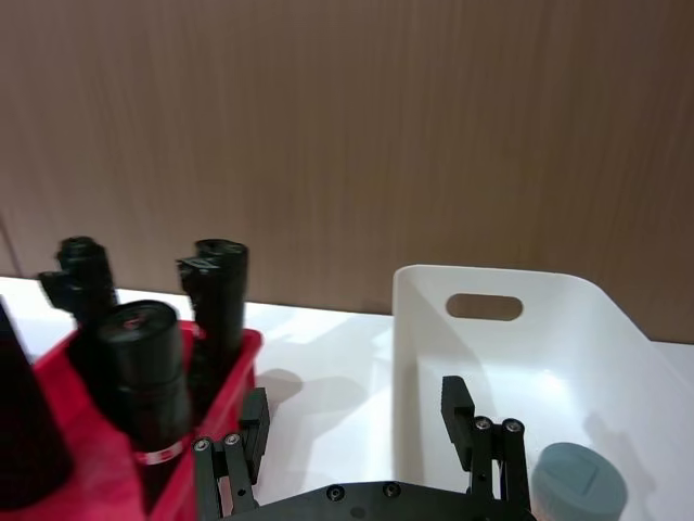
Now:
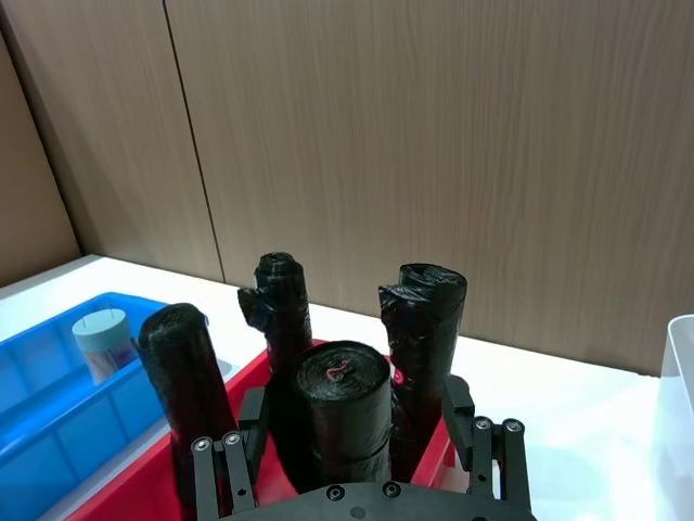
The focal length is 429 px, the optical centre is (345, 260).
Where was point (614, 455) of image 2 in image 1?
[373, 373]
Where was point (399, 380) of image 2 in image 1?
[202, 336]
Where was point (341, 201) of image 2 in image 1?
[146, 188]
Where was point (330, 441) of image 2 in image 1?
[132, 374]
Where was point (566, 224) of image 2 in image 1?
[338, 205]
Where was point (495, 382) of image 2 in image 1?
[292, 336]
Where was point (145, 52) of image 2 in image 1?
out of view
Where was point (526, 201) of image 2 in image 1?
[307, 187]
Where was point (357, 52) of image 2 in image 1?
[152, 48]
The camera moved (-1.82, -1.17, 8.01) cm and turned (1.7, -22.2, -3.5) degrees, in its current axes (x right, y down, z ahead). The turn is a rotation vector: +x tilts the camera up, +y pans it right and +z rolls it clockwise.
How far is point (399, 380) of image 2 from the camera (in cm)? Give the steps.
Match in image 1: (202, 336)
Lens distortion: small
Without the rotation = (202, 336) rotated by (-1.7, 22.2, 3.5) degrees = (368, 342)
Disparity in y = 342 − 380 = -38 px
Pixels from centre = 342 − 260 = 82 px
Depth = (focal length × move down − pixels from centre × move ahead) ÷ disparity = (429 × (-1.17) − 82 × 8.01) ÷ (-38) = (-501.93 − 656.82) ÷ (-38) = -1158.75 ÷ (-38) = 30.5 cm
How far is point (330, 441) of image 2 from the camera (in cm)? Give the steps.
Match in image 1: (132, 374)
Lens distortion: small
Without the rotation = (132, 374) rotated by (-1.7, 22.2, 3.5) degrees = (307, 368)
Disparity in y = 368 − 441 = -73 px
Pixels from centre = 368 − 260 = 108 px
Depth = (focal length × move down − pixels from centre × move ahead) ÷ disparity = (429 × (-1.17) − 108 × 8.01) ÷ (-73) = (-501.93 − 865.08) ÷ (-73) = -1367.01 ÷ (-73) = 18.7 cm
